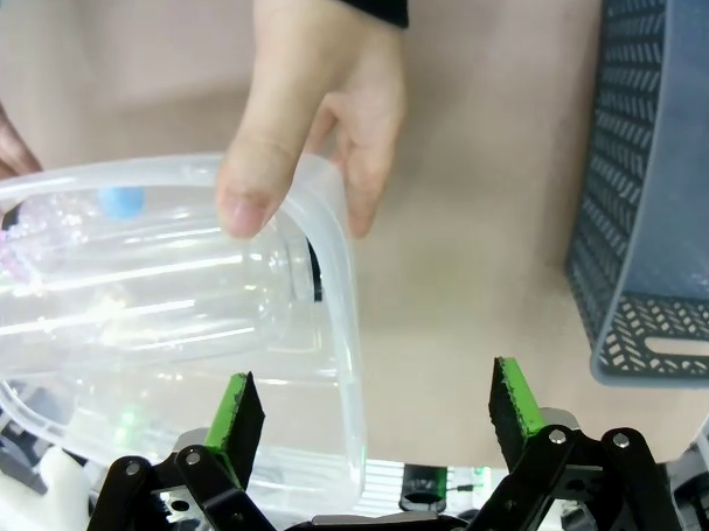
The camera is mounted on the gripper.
Query: What's the camera depth reading for the spot at (181, 133)? No need to be exact. Write numbers in words.
Result: Thirty-five centimetres
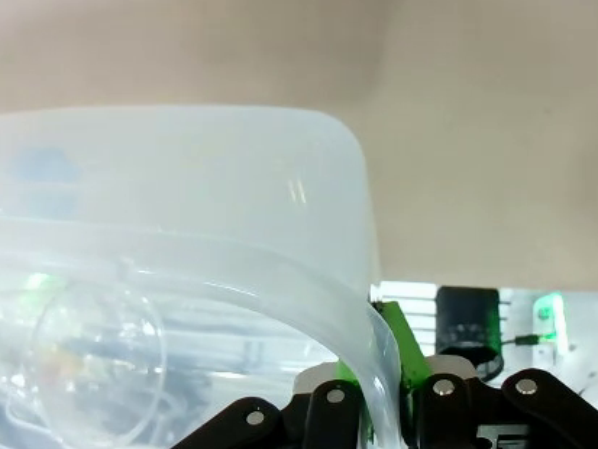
Query: What's the camera depth reading for the spot at (477, 112)? No need to be exact. Write numbers in words.
Result: Thirty-one centimetres
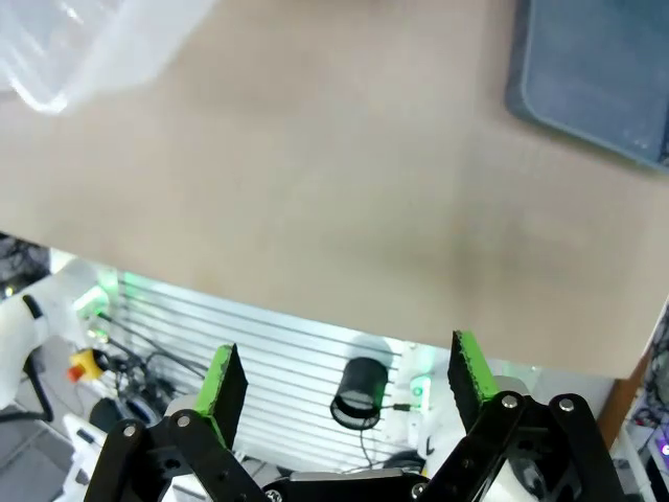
Query: What's the camera depth reading for the spot at (190, 214)? No need to be exact. Write numbers in words.
Result: Forty-six centimetres
